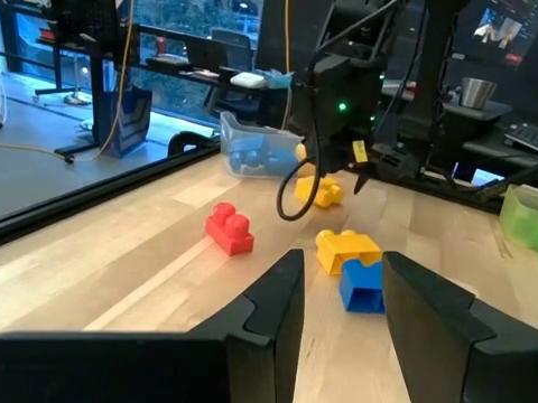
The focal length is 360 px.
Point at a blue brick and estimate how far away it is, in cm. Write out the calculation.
Position in the image: (361, 280)
Edge pixels: (362, 264), (362, 311)
Apparent size = 311 − 264 = 47 px
Actual size ≈ 4.8 cm
Depth = focal length × actual size ÷ apparent size = 360 × 4.8 ÷ 47 = 36.8 cm
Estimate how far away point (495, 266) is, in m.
0.513
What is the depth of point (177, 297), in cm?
34.0
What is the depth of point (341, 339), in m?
0.331
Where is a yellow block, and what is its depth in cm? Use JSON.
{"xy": [346, 246], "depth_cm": 41.9}
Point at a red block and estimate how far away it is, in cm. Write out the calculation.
Position in the image: (226, 224)
Edge pixels: (213, 211), (250, 250)
Apparent size = √((250 − 213)² + (250 − 211)²) = 54 px
Actual size ≈ 6.7 cm
Depth = focal length × actual size ÷ apparent size = 360 × 6.7 ÷ 54 = 44.7 cm
